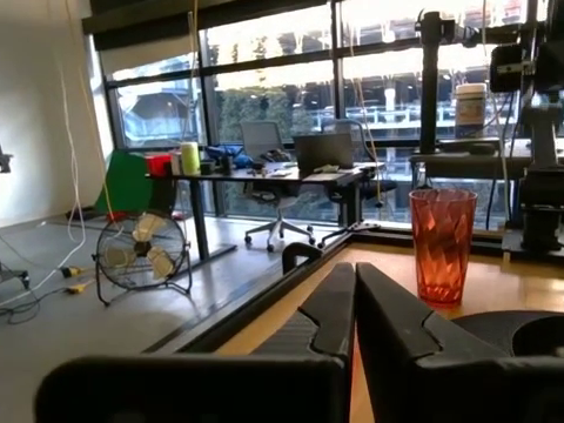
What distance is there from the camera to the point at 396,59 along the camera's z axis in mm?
3351

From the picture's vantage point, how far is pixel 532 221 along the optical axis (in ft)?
2.116

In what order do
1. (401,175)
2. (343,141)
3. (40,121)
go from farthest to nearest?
(40,121) > (401,175) > (343,141)

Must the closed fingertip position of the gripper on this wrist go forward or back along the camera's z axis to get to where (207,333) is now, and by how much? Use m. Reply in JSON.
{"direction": "forward", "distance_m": 0.371}

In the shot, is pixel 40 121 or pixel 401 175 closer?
pixel 401 175

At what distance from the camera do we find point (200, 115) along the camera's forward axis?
4.591m

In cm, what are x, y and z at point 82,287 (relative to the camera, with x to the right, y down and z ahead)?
(-149.5, 57.5, 299.7)

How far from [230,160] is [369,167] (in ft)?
3.434

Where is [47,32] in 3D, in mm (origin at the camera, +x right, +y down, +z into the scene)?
(-2735, -2102, 4713)

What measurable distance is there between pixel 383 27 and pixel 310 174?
70.90 inches

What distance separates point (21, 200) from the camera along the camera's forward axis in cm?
463.9

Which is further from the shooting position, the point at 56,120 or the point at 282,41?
the point at 56,120

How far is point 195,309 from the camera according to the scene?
2.513m

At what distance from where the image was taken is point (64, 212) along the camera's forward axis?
16.442 ft

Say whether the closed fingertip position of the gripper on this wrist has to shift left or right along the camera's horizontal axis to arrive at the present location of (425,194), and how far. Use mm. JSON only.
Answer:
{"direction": "right", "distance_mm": 191}

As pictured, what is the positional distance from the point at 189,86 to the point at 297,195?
6.776 feet

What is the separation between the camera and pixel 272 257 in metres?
3.285

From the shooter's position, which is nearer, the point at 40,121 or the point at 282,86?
the point at 282,86

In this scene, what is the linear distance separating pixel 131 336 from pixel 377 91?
2.836 meters

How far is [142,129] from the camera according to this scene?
5.099 metres

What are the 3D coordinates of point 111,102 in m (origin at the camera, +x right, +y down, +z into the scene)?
(-2.257, -1.443, 5.269)

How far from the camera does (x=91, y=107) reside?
16.953 ft

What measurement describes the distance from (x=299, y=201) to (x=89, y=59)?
11.404 feet

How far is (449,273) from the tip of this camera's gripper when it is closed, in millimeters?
469

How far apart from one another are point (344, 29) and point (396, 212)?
1.775 m

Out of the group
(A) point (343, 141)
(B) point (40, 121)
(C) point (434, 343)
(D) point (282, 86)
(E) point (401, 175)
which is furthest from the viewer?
(B) point (40, 121)

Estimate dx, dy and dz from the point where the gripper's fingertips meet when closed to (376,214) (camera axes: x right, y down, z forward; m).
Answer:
(0.798, 0.006, 3.111)
